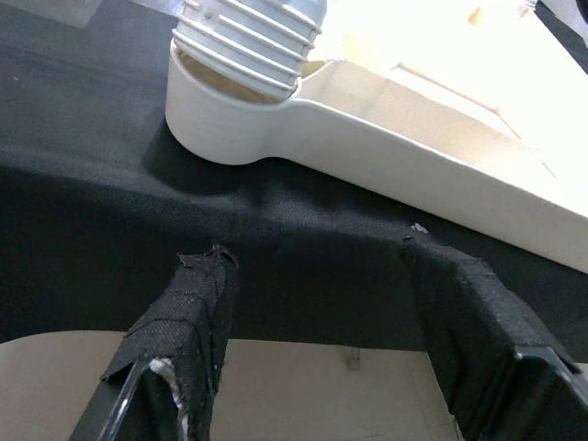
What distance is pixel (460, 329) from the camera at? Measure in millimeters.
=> 72 millimeters
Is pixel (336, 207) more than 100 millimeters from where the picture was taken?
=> Yes
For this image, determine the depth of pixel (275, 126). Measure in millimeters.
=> 170 millimeters
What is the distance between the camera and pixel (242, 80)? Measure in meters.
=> 0.140 meters
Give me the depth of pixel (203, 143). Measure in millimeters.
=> 173 millimeters
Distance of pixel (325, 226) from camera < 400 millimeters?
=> Yes
